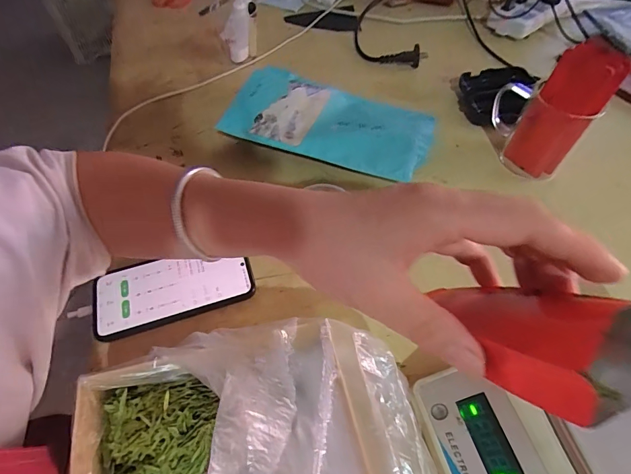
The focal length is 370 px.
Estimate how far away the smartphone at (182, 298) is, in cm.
39.0
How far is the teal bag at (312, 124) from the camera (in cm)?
50.0
